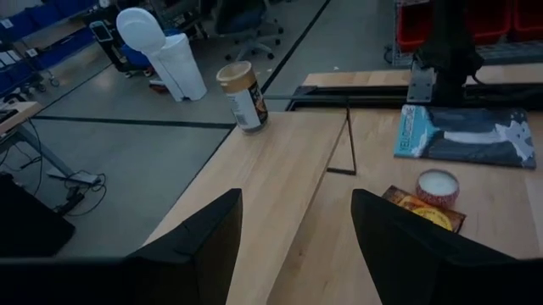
Say whether pixel (92, 253) is located less than 76 centimetres from the camera that shot this. True or false?
false
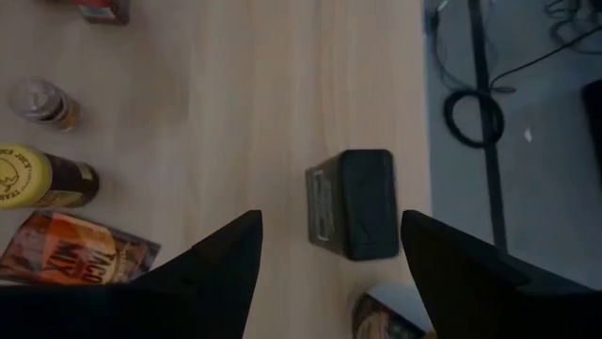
Say whether pixel (575, 148) is located less than 75 centimetres from the camera that shot this. True or false?
false
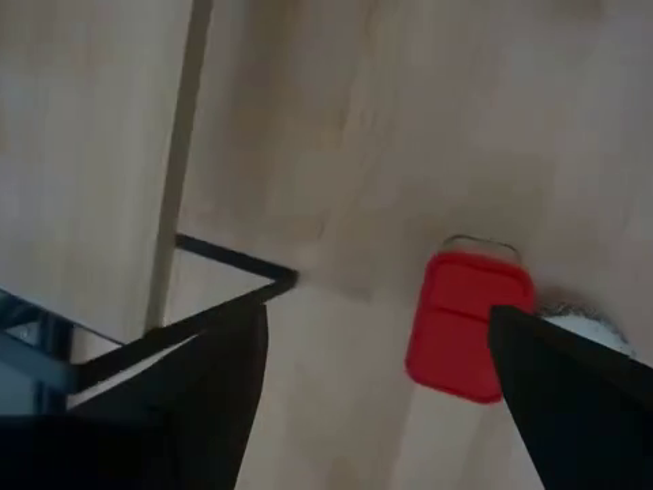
Say whether pixel (102, 52) is located less than 7 centimetres from the camera that shot this. True or false?
false
